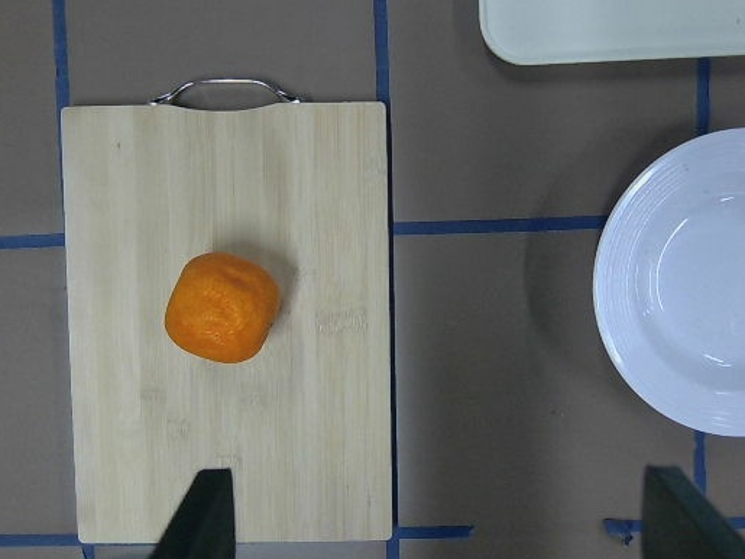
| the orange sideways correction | 0.118 metres left |
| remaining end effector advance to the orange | 0.276 metres |
